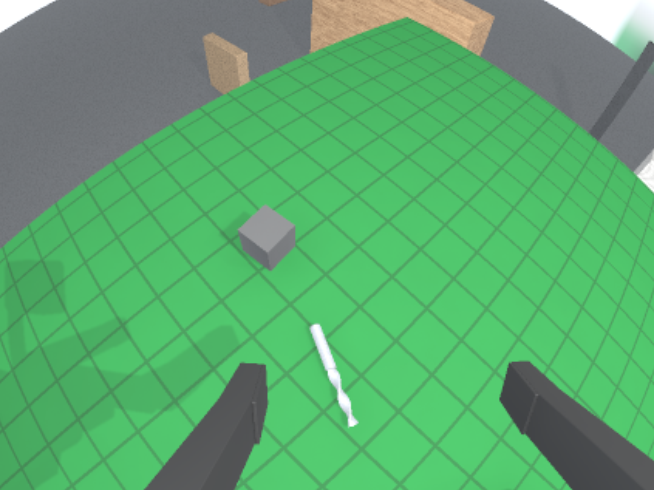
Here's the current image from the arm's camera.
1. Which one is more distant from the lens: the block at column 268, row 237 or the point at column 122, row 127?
point at column 122, row 127
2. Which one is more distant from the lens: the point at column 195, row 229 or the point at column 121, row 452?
point at column 195, row 229
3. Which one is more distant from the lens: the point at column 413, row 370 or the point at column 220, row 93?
point at column 220, row 93
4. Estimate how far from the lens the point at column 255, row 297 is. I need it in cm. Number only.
31.3
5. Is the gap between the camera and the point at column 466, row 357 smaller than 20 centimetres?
Nope
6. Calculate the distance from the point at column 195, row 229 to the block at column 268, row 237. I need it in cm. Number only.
8.5
